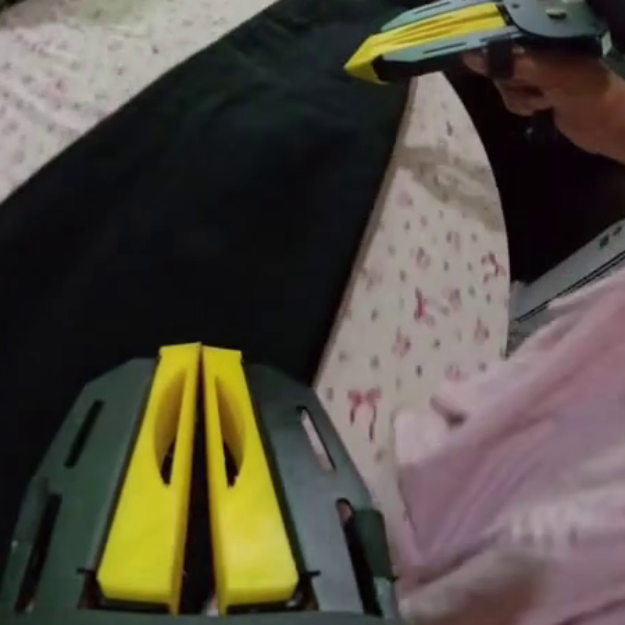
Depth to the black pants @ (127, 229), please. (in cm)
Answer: 29.1 centimeters
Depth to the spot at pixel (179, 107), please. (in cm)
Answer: 36.4 centimeters
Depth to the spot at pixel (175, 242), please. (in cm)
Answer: 30.0 centimeters
